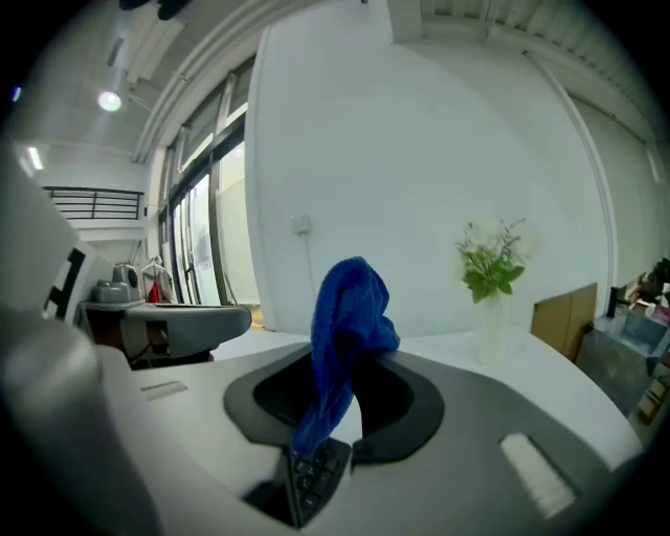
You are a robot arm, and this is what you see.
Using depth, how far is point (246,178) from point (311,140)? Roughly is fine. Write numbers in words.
four hundred seventy-eight millimetres
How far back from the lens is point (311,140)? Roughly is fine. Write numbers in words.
six hundred ninety-seven millimetres
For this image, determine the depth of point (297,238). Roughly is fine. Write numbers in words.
seven hundred seventy-four millimetres
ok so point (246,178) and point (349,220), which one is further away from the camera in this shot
point (246,178)
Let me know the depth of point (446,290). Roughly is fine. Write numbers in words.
five hundred fifty-nine millimetres
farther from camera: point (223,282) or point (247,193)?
point (223,282)
